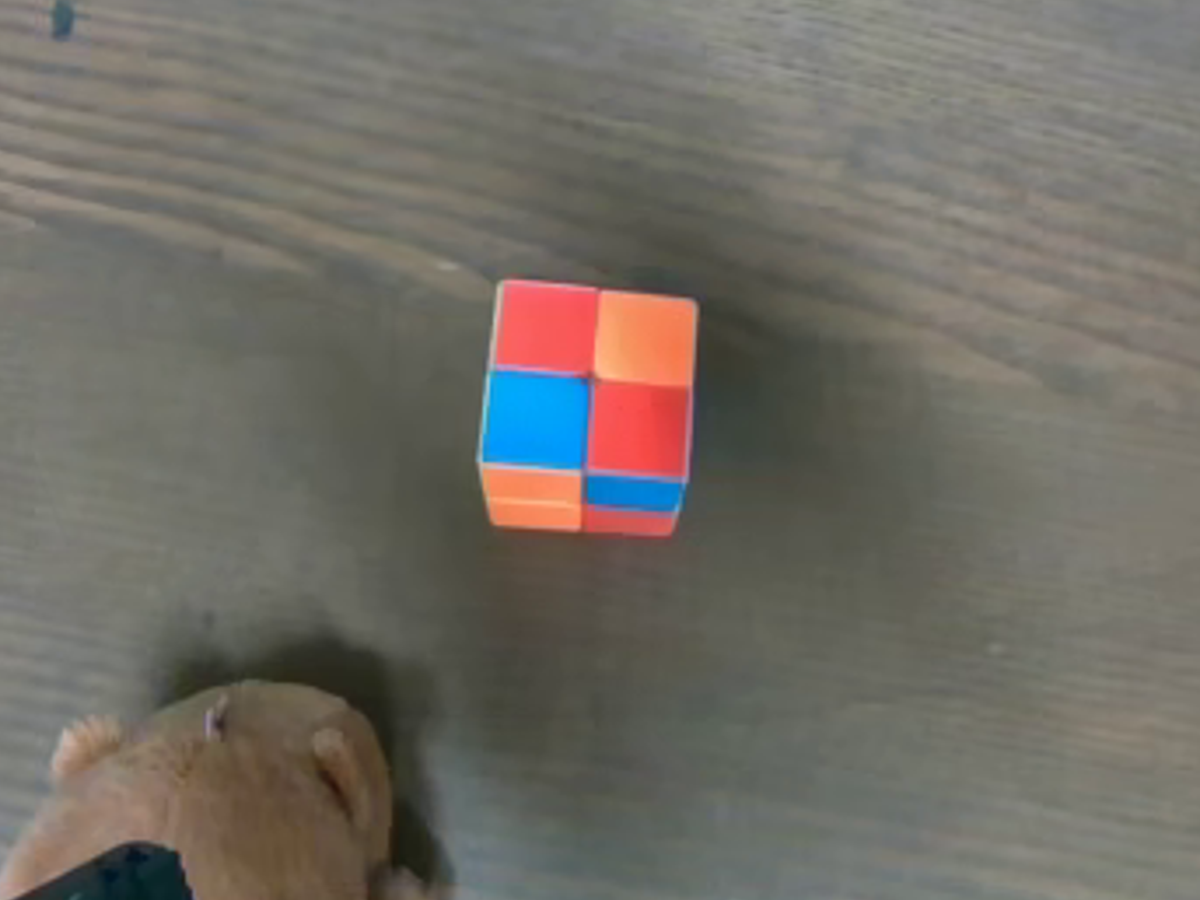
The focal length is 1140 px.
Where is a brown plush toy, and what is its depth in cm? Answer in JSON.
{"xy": [243, 782], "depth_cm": 21.7}
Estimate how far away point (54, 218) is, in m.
0.323
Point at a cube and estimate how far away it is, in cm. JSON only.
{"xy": [593, 348], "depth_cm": 27.7}
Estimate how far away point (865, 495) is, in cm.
33.0
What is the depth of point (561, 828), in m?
0.291
